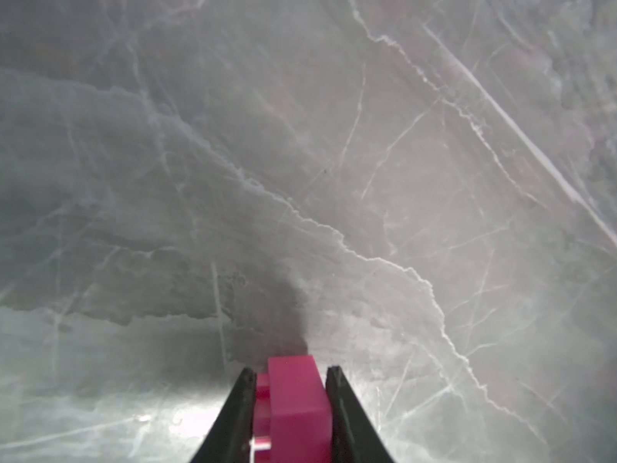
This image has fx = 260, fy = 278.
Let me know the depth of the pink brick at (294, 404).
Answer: Approx. 73 millimeters
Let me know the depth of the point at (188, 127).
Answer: Approx. 98 millimeters
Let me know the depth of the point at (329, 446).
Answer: Approx. 71 millimeters
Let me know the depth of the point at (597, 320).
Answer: Approx. 156 millimeters
